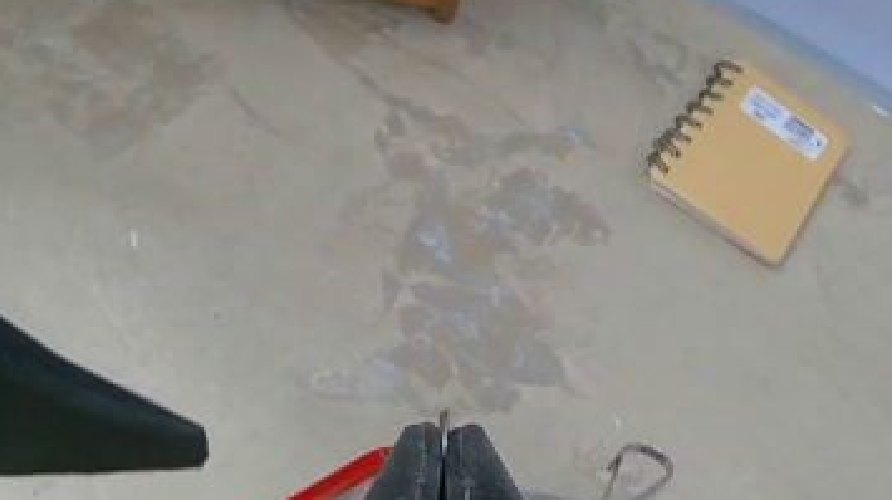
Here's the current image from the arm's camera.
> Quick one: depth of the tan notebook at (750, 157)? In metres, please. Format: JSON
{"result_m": 0.523}
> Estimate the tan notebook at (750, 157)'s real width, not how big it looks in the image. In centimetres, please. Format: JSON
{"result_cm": 8.2}
